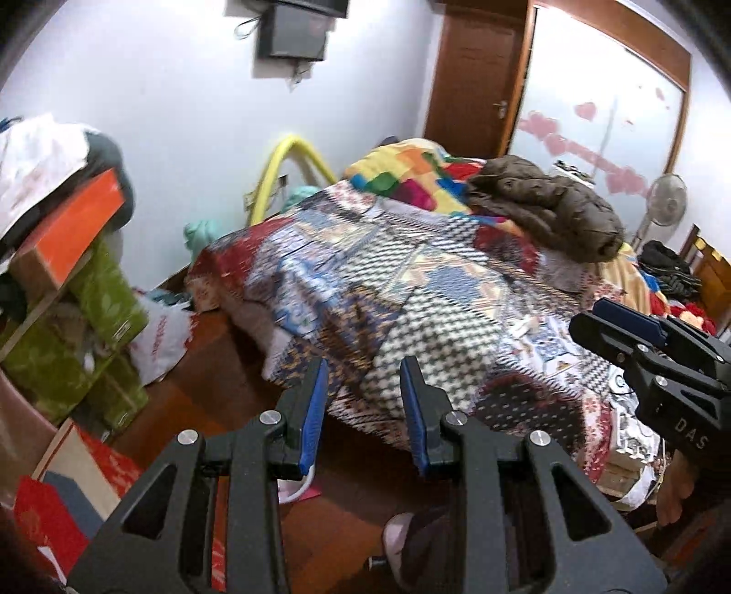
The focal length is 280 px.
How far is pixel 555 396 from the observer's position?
1.289 ft

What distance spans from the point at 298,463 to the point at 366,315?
1.410ft

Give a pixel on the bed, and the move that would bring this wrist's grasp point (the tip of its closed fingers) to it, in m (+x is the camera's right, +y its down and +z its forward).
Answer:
(410, 292), offset (0.088, -0.039, 0.414)

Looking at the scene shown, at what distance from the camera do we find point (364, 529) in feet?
1.798

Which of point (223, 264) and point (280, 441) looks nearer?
point (280, 441)

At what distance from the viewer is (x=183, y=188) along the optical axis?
2.995 ft

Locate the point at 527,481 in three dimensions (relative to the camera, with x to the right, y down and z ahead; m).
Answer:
(0.041, 0.048, 0.051)

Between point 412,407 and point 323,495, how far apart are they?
74.0 centimetres

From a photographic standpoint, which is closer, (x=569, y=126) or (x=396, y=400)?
(x=396, y=400)

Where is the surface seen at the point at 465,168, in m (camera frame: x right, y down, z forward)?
(0.418, -0.528, 1.041)

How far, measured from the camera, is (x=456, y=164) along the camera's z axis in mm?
1082

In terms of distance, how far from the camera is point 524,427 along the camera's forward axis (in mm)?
401

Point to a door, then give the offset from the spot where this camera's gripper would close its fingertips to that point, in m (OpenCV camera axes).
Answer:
(470, 77), offset (1.064, -2.230, 1.938)

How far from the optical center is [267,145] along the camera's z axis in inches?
47.36

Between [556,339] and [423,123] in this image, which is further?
[423,123]

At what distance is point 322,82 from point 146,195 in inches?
44.44

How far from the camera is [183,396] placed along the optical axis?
29.30 inches

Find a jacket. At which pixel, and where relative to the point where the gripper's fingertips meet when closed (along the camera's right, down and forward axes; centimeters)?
[548,214], offset (51.5, -25.9, 51.9)

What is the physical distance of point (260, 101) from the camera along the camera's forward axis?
1.010 m

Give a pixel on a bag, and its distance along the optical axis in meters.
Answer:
(159, 338), 0.742 meters

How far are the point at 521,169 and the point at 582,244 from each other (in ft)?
1.266
